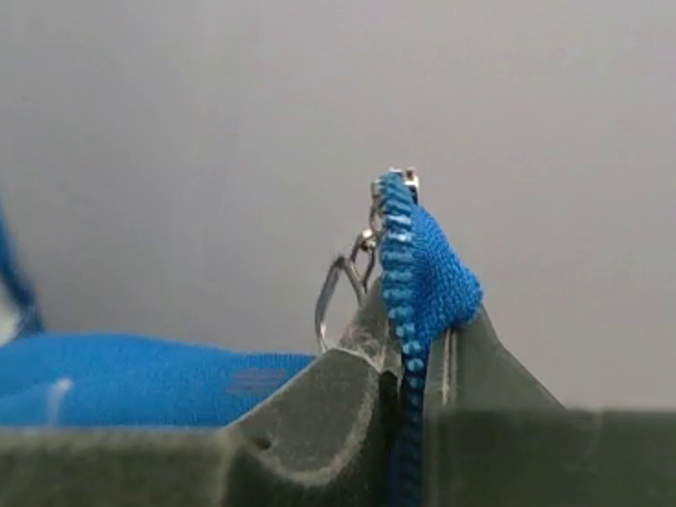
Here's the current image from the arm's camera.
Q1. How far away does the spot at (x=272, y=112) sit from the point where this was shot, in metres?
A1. It's roughly 0.583 metres from the lens.

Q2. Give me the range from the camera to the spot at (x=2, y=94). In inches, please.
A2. 29.0 inches, roughly.

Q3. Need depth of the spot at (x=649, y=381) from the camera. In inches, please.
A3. Maybe 19.2 inches.

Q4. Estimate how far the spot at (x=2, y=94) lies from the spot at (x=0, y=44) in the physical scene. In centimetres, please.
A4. Looks like 4.4 centimetres.

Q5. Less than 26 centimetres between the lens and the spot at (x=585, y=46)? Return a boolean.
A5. False

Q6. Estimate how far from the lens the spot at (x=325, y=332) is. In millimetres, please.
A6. Looks like 622 millimetres.

